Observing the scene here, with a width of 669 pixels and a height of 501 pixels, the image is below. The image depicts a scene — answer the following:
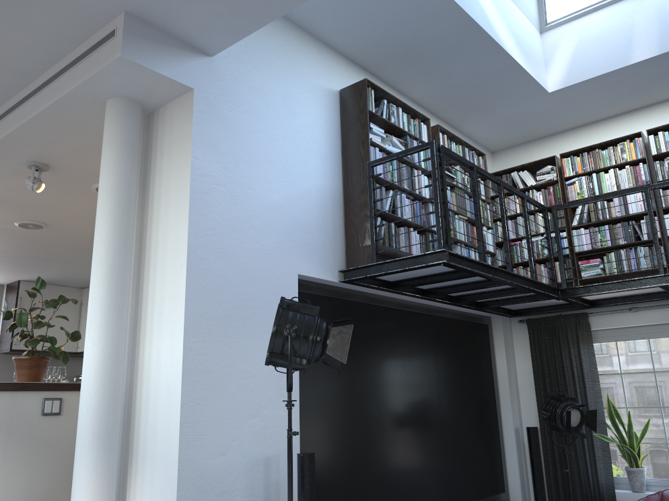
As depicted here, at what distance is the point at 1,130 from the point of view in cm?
453

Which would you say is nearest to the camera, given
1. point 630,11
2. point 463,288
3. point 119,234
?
point 119,234

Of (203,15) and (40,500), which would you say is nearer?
(203,15)

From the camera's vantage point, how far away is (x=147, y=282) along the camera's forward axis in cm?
382

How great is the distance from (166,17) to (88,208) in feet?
10.2

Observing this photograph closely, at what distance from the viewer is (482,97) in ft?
20.2

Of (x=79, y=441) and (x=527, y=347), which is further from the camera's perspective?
(x=527, y=347)

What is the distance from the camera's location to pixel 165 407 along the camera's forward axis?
3.47 metres

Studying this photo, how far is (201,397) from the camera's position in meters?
3.50

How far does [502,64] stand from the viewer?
554cm

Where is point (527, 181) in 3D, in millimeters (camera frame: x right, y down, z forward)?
(2238, -798, 6908)

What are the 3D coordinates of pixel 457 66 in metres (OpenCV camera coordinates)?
(1.16, -1.73, 5.56)

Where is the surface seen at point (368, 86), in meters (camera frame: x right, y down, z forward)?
(0.29, -1.42, 5.10)

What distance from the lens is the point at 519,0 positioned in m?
5.79

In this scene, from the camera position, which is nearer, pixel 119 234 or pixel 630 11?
pixel 119 234

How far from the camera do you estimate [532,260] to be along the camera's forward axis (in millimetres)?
5415

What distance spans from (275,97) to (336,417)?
8.12 feet

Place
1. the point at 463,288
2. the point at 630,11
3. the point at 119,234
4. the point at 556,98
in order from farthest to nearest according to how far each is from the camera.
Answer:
1. the point at 556,98
2. the point at 630,11
3. the point at 463,288
4. the point at 119,234

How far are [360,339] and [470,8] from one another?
288 cm

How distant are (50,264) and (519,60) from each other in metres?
6.79

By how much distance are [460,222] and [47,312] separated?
23.4ft

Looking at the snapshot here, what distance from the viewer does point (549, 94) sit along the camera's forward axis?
613cm

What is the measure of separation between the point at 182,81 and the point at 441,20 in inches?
90.1
